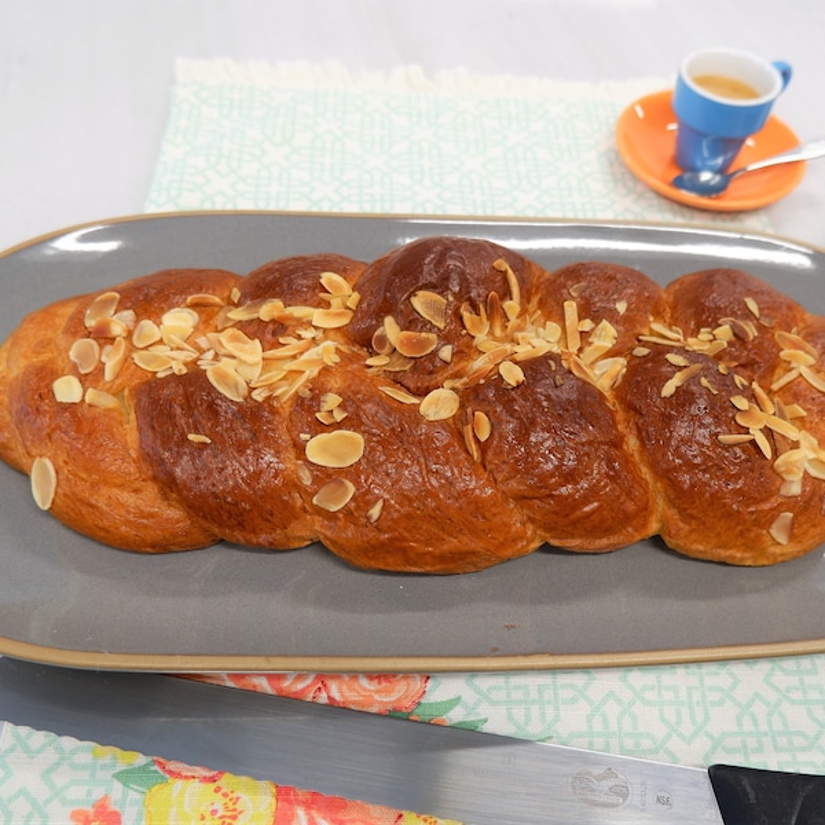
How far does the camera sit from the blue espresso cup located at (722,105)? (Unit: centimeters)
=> ~63.7 centimeters.
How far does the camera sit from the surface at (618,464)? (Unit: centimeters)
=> ~48.3 centimeters.
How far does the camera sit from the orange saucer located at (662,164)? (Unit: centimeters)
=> ~68.2 centimeters.
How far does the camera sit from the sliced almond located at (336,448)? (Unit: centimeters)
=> ~47.8 centimeters.
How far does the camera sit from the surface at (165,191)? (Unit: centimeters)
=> ~65.8 centimeters.
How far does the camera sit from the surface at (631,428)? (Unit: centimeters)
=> ~49.1 centimeters.
